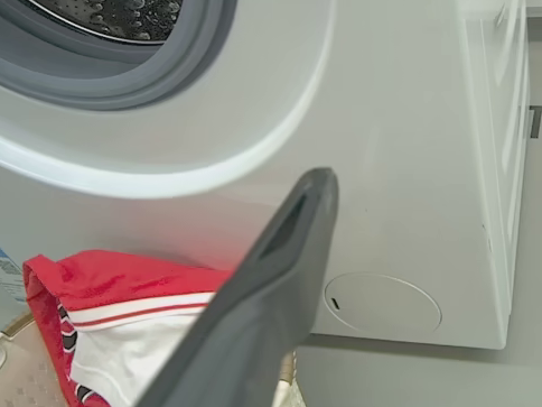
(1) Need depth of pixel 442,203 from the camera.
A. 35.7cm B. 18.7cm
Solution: A
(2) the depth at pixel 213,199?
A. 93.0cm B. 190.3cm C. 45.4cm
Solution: C
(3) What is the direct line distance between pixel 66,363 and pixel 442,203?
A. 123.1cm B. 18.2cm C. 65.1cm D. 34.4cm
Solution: D
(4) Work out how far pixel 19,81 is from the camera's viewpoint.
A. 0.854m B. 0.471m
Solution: B
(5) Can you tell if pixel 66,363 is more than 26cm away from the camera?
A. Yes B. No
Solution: A
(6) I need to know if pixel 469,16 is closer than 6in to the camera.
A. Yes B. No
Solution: B
